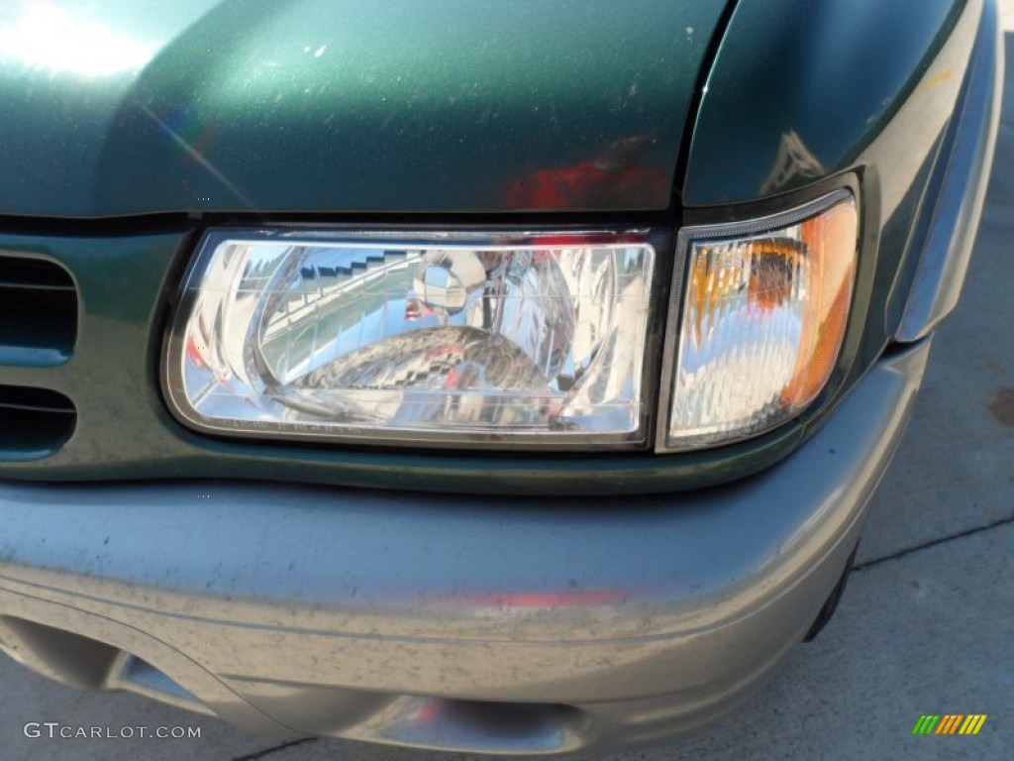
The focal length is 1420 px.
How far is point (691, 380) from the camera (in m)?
1.091
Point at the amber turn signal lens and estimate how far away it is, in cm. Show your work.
Location: (761, 321)
Opposite edges: (686, 449), (843, 191)
Size in the image = sqrt((843 - 686)**2 + (449 - 191)**2) = 302 px
True size ~ 23.2 cm
Distance = focal length * true size / size in the image = 1420 * 23.2 / 302 = 109.1 cm
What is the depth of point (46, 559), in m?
1.177
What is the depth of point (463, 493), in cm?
113.7
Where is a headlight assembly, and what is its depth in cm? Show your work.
Location: (515, 333)
Opposite edges: (170, 348), (845, 323)
Size in the image = sqrt((845 - 170)**2 + (348 - 323)**2) = 675 px
True size ~ 52.5 cm
Distance = focal length * true size / size in the image = 1420 * 52.5 / 675 = 110.4 cm
